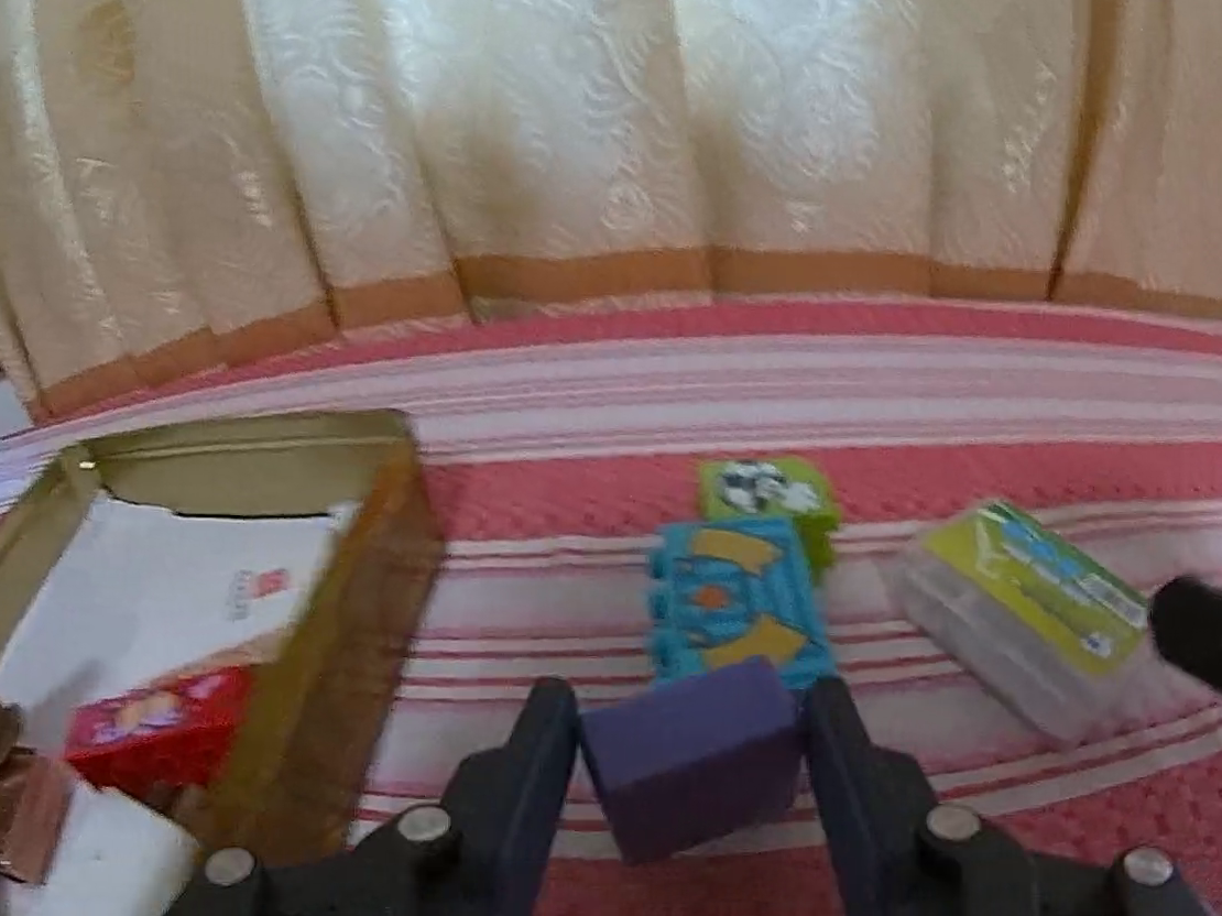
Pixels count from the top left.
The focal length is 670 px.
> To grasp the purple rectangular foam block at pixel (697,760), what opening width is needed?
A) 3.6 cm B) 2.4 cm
A
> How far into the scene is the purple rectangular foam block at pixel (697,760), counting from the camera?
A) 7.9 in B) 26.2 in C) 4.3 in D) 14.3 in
C
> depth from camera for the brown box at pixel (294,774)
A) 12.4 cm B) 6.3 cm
A
